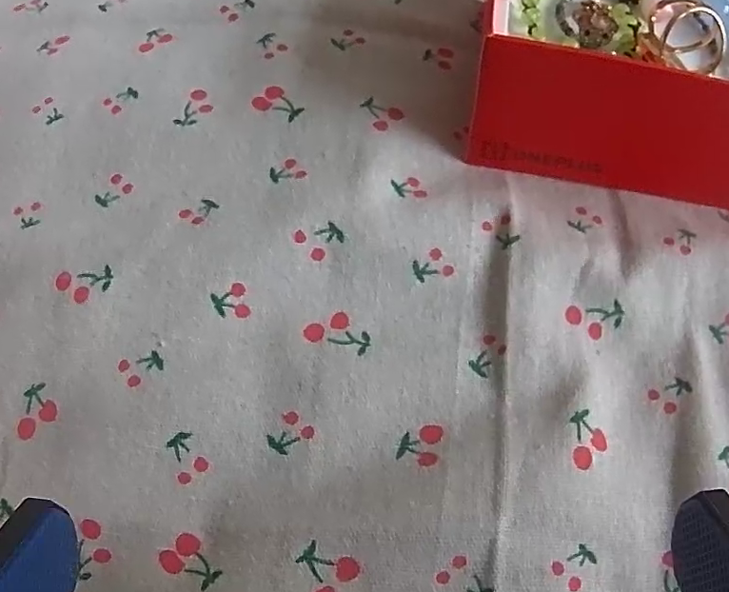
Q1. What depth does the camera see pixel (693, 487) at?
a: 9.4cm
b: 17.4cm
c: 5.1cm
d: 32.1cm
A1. b

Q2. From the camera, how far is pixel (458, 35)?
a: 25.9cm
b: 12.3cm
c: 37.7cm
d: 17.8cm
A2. a

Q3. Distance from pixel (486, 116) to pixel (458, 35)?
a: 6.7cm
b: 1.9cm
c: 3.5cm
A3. a

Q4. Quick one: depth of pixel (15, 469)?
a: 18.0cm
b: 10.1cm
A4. a

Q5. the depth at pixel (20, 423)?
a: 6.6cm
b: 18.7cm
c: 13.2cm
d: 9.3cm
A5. b

